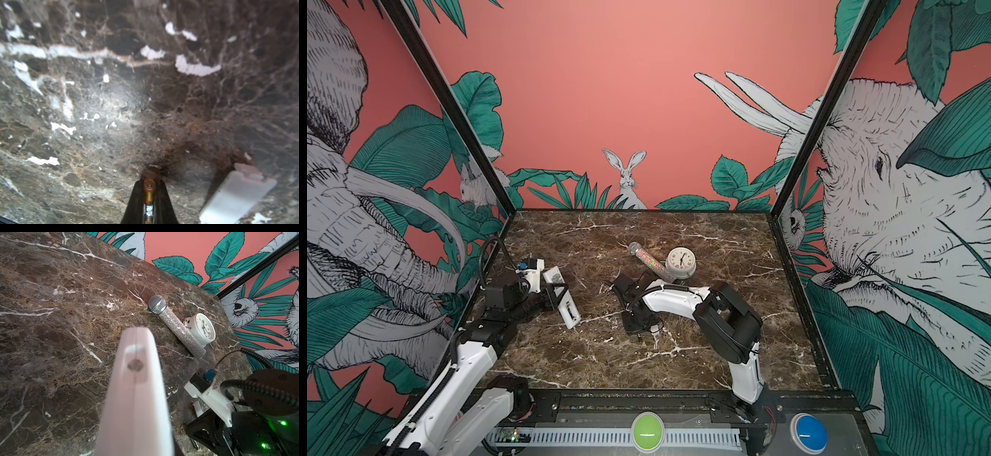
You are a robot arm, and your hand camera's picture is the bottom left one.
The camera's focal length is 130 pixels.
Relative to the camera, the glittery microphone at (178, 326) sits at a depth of 39 centimetres.
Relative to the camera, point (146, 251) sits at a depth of 50 centimetres.
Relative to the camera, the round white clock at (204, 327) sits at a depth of 45 centimetres.
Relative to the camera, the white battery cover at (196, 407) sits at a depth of 34 centimetres.
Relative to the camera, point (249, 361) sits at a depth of 74 centimetres.
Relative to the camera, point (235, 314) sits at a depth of 80 centimetres.
